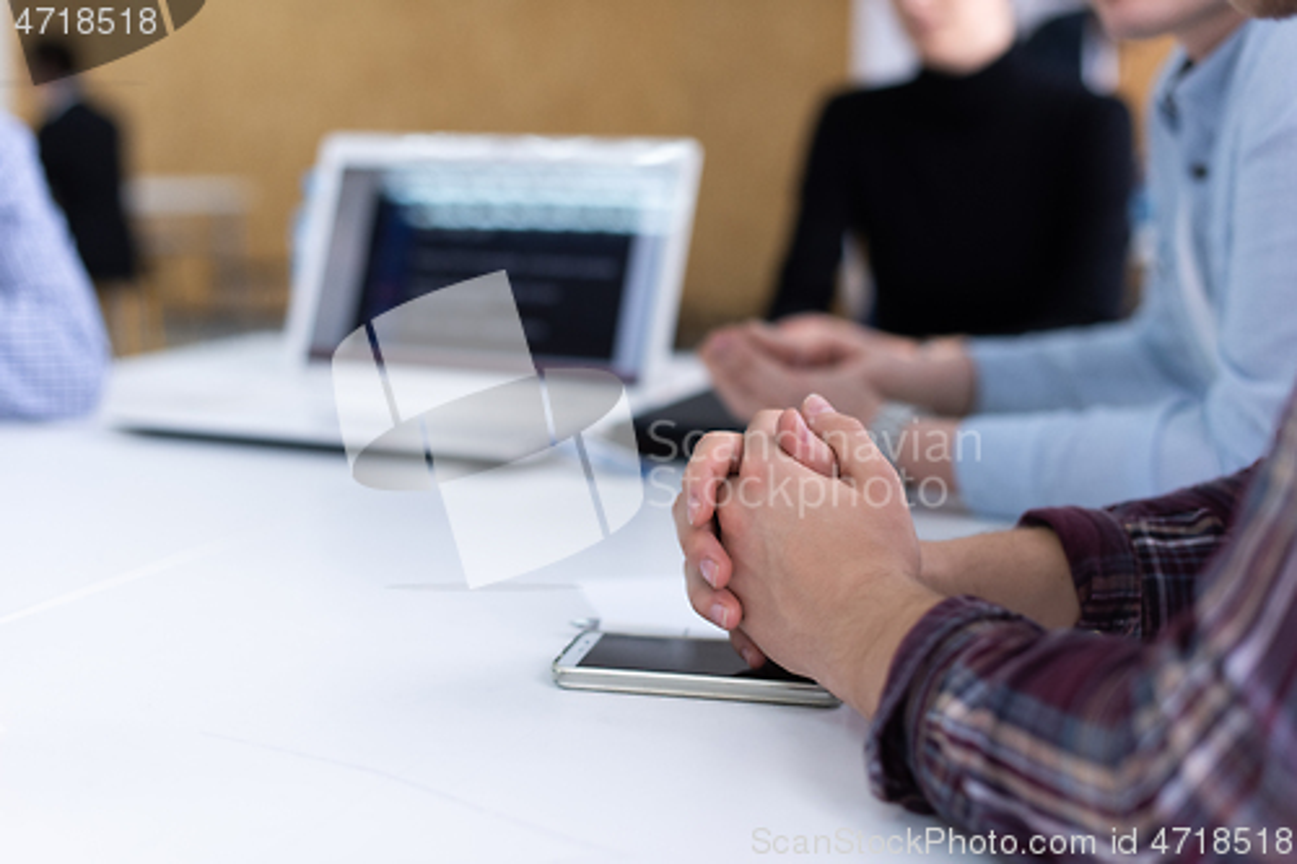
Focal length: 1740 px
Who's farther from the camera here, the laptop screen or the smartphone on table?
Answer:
laptop screen
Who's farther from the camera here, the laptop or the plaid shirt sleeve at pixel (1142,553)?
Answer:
laptop
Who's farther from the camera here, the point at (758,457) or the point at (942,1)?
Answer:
point at (942,1)
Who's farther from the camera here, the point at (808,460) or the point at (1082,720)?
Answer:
point at (808,460)
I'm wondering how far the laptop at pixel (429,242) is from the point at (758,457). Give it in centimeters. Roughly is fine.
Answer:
59
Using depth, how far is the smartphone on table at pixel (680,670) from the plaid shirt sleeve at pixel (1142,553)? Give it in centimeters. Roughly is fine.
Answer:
22
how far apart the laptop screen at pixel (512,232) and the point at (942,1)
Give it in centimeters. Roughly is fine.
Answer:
58
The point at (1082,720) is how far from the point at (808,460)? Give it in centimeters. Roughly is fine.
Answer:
20
